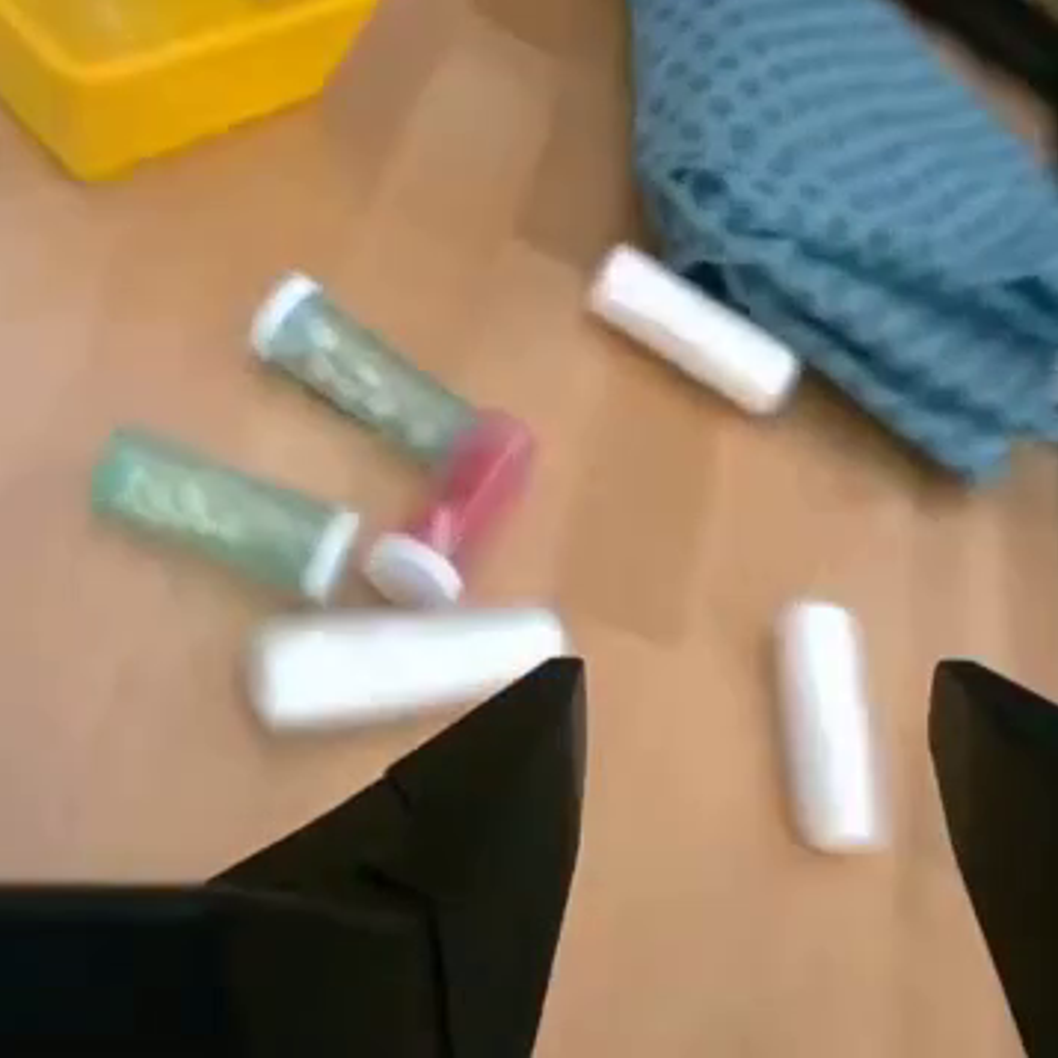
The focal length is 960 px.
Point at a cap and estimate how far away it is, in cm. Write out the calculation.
Pixel: (413, 573)
Edges: (368, 553), (458, 598)
Size in pixels = sqrt((458 - 368)**2 + (598 - 553)**2) = 101 px
Real size ~ 2.8 cm
Depth = focal length * real size / size in pixels = 960 * 2.8 / 101 = 26.6 cm
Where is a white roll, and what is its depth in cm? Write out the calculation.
Pixel: (644, 300)
Edges: (598, 270), (788, 392)
Size in pixels = sqrt((788 - 598)**2 + (392 - 270)**2) = 226 px
Real size ~ 8.4 cm
Depth = focal length * real size / size in pixels = 960 * 8.4 / 226 = 35.7 cm
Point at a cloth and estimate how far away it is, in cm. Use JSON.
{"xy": [854, 203], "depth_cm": 37.4}
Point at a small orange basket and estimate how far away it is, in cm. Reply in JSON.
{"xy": [131, 69], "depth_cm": 24.6}
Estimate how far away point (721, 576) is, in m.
0.35
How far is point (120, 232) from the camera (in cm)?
28.4
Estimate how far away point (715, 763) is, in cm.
31.7
